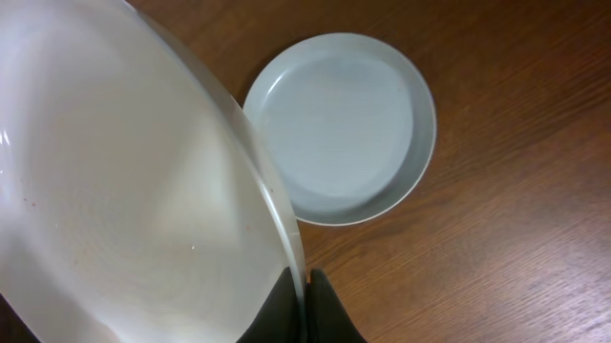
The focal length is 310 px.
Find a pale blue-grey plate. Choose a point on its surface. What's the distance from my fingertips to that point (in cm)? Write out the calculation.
Where the fingertips would meet: at (302, 283), depth ≈ 9.5 cm
Pale blue-grey plate: at (339, 129), depth ≈ 31.7 cm
Ahead = object depth - fingertip depth = 31.7 - 9.5 = 22.2 cm
Right of the fingertips ≈ 3.8 cm
Down from the fingertips ≈ -7.7 cm
Total distance = √(ahead² + right² + down²) = √(22.2² + 3.8² + (-7.7)²) = 23.8 cm
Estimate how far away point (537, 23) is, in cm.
29.3
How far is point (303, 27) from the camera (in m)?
0.342
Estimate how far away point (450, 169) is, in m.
0.296
